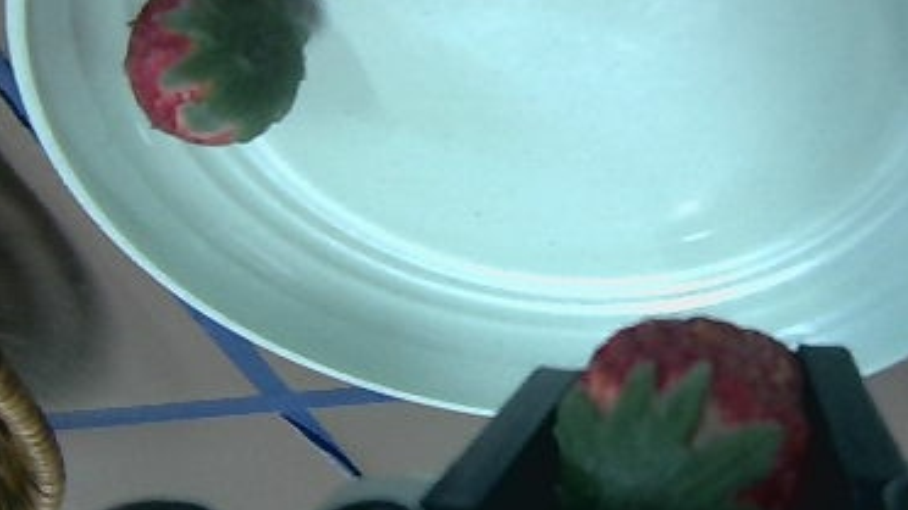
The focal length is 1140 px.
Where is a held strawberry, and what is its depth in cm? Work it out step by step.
Pixel: (684, 484)
Edges: (560, 475), (813, 454)
Size in the image = √((813 - 560)² + (475 - 454)²) = 254 px
Physical size ≈ 2.9 cm
Distance from the camera = focal length · physical size / size in the image = 1140 · 2.9 / 254 = 13.0 cm
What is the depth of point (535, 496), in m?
0.12
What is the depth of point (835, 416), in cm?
13.0
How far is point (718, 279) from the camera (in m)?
0.27
